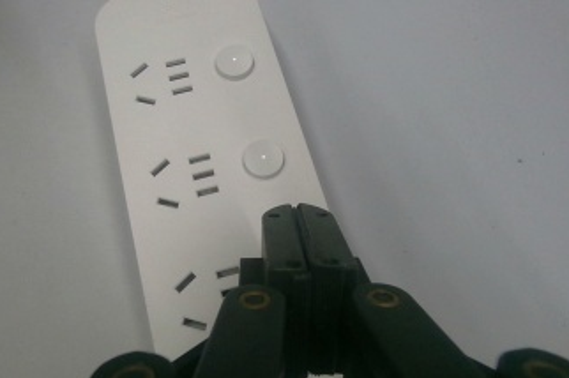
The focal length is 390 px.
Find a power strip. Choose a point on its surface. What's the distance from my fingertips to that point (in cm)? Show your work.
Where the fingertips would meet: pixel (282, 234), depth ≈ 11.2 cm
Power strip: pixel (214, 154), depth ≈ 14.0 cm
Forward = object depth - fingertip depth = 14.0 - 11.2 = 2.8 cm
Right of the fingertips ≈ -2.2 cm
Down from the fingertips ≈ -2.7 cm
Distance = sqrt(forward^2 + right^2 + down^2) = sqrt(2.8^2 + (-2.2)^2 + (-2.7)^2) = 4.5 cm
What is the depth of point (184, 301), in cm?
12.6
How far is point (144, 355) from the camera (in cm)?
6.0
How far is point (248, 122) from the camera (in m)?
0.144
